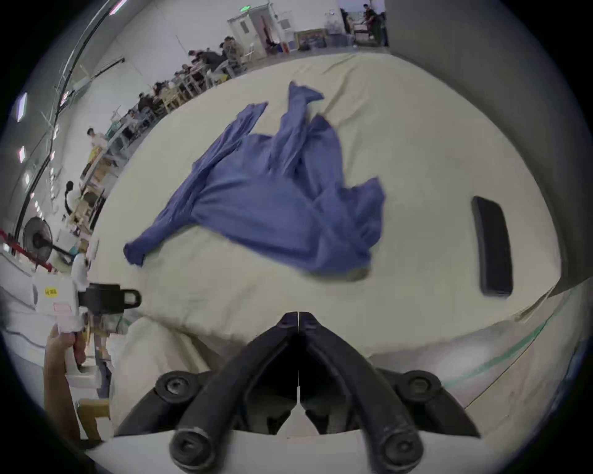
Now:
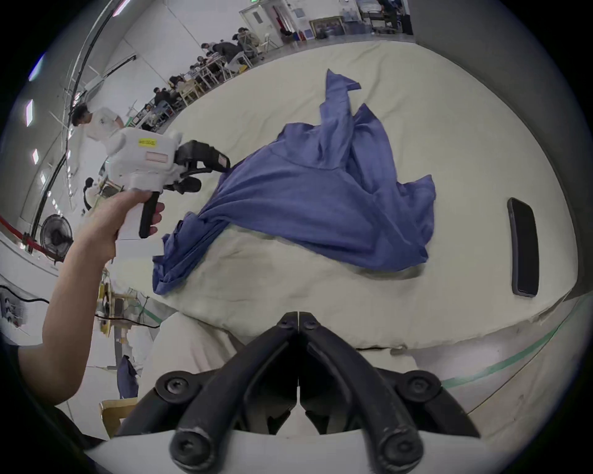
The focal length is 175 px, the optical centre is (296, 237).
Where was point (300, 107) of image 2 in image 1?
[264, 117]
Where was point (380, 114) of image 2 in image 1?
[336, 122]
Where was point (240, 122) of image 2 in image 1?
[209, 131]
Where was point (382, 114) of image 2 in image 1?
[338, 123]
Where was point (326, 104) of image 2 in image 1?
[287, 114]
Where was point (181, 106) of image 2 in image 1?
[163, 114]
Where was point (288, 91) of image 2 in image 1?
[257, 102]
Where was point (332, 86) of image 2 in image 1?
[293, 98]
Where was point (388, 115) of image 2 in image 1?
[344, 123]
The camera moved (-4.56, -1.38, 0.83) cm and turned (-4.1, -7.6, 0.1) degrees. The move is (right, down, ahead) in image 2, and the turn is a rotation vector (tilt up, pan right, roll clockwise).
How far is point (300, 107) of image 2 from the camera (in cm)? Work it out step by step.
Match in image 1: (264, 117)
Lens distortion: too large to triangulate
Depth ≈ 37.1 cm
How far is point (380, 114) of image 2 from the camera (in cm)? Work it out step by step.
Match in image 1: (336, 122)
Lens distortion: too large to triangulate
Depth ≈ 28.0 cm
